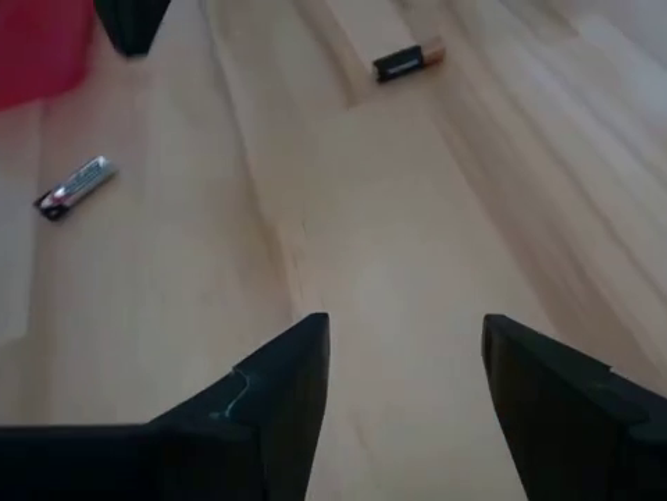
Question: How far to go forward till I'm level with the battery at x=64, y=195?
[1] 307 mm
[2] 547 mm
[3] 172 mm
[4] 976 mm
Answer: 3

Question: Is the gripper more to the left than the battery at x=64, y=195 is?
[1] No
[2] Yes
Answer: 1

